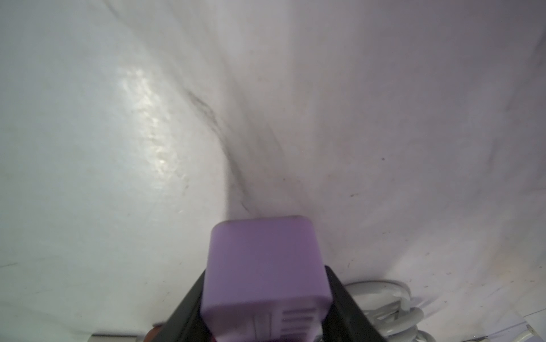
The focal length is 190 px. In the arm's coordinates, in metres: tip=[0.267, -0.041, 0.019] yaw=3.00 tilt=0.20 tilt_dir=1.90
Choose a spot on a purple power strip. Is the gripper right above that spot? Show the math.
Purple power strip: at (263, 254)
Spot straight below the gripper: (270, 276)
Offset right in the picture ≈ -0.003 m
Offset up in the picture ≈ 0.029 m
Picture right, in the arm's axes = (cos(yaw), sin(yaw)) = (cos(3.00), sin(3.00)) = (-0.990, 0.141)
Picture up, in the arm's axes = (-sin(yaw), cos(yaw)) = (-0.141, -0.990)
Move = offset right * picture right + offset up * picture up = -0.003 * (-0.990, 0.141) + 0.029 * (-0.141, -0.990) = (-0.001, -0.029) m
Goal = tip + move = (0.267, -0.041) + (-0.001, -0.029) = (0.266, -0.070) m
Length of the move = sqrt((-0.001)^2 + (-0.029)^2) = 0.029 m
Lined up (within 0.02 m)? 0.029 >= 0.02, so no
